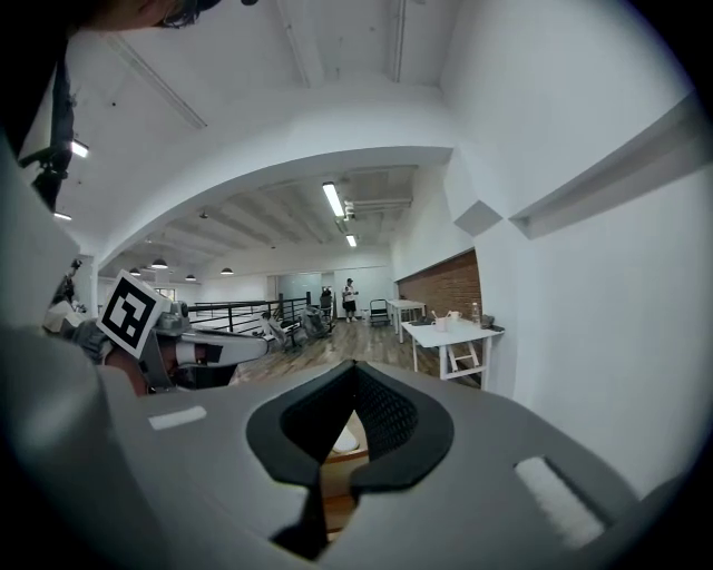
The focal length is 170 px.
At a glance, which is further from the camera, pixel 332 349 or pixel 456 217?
pixel 332 349

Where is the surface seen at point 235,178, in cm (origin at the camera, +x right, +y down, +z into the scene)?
(-104.2, -86.2, 114.4)

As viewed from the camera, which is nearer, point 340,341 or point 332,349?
point 332,349

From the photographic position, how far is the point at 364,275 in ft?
18.029

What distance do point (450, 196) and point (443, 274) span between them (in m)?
1.312

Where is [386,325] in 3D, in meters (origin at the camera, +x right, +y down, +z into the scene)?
(0.904, 1.441, 4.958)

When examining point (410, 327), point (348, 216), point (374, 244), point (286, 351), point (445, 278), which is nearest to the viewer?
point (410, 327)

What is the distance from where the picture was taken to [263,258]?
5465mm

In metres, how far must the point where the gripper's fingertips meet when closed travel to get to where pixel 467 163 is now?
1.386

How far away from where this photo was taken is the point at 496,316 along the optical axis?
99.5 cm

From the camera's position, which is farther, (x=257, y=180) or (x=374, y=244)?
(x=374, y=244)

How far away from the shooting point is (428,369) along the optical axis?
1969mm

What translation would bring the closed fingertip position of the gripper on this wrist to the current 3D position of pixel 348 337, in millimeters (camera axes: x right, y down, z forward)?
(-190, 1397, 3841)

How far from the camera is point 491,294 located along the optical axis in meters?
1.044

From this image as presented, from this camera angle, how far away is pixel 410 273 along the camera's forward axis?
148.45 inches

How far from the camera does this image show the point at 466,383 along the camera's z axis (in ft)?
4.748

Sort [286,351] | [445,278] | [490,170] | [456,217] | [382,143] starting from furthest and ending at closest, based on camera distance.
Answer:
[286,351], [445,278], [456,217], [382,143], [490,170]

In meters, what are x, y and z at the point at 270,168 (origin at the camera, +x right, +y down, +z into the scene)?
(-0.695, -0.887, 1.131)

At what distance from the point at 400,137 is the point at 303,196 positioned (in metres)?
3.106

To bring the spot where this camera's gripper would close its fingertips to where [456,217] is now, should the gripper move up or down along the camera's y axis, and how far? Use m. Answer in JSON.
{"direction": "up", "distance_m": 0.540}

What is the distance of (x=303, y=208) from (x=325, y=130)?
328.3 centimetres

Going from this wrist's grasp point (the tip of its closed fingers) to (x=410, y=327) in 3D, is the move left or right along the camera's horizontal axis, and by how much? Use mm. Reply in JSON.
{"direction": "right", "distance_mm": 497}

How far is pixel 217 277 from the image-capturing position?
465.5 centimetres

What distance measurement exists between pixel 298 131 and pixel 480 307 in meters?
2.332

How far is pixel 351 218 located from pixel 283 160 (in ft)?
8.538

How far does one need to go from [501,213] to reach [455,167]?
0.511m

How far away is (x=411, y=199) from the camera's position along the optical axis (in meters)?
2.929
